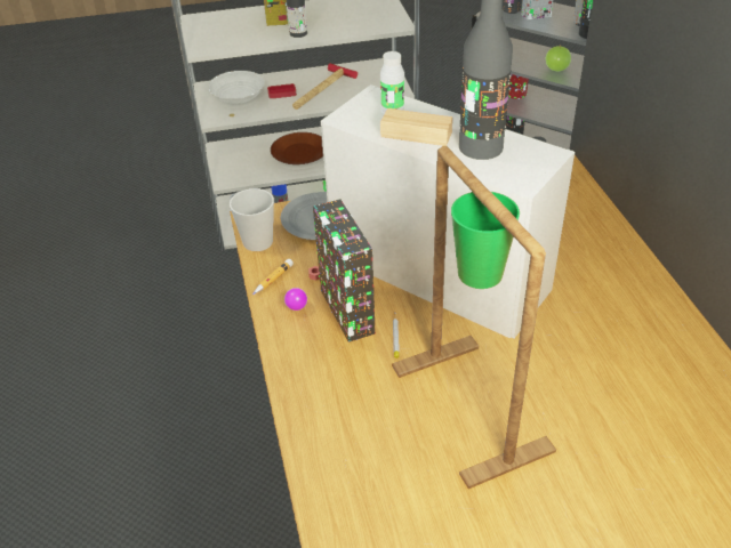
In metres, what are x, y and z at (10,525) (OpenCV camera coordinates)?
(-0.920, 0.654, 2.133)

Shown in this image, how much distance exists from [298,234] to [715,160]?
817 mm

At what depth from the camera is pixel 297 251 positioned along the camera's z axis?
169.1cm

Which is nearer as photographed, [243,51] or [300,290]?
[300,290]

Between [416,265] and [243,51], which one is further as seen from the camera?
[243,51]

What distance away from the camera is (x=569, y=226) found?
1.722 m

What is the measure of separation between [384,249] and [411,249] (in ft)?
0.227

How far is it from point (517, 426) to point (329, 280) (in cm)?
46.4

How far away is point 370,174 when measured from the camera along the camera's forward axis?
1459 mm

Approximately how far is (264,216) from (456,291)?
1.373 ft

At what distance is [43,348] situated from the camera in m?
2.597

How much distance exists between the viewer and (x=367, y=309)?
4.785 feet

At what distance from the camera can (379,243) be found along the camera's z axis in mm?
1557

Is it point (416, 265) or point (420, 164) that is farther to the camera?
point (416, 265)

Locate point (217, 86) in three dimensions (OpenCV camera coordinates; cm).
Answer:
(-49.6, -63.1, 274.2)

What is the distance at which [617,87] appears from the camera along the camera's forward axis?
5.457ft

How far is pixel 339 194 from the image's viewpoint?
1.543 meters
